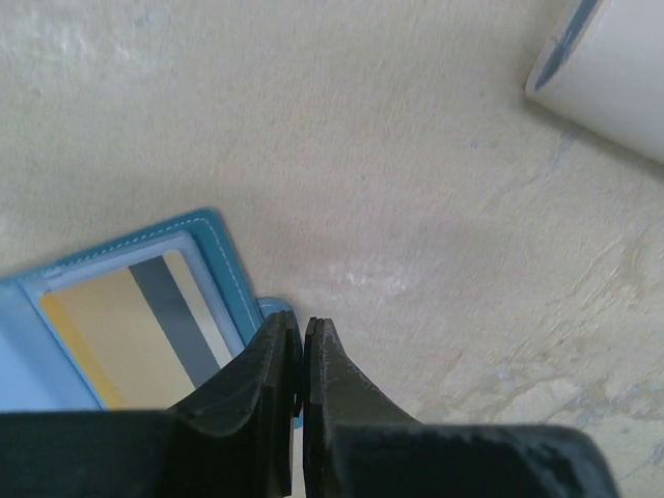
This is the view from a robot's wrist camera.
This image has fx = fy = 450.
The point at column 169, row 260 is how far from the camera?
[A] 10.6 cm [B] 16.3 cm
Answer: [B]
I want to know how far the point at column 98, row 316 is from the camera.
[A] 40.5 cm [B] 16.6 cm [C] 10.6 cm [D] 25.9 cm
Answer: [B]
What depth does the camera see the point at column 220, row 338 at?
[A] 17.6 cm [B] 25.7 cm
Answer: [A]
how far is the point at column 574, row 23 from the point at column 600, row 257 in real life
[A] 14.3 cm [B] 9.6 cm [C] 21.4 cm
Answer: [B]
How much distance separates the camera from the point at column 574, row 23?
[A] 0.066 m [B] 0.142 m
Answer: [B]
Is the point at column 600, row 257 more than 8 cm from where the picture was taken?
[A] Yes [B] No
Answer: [A]
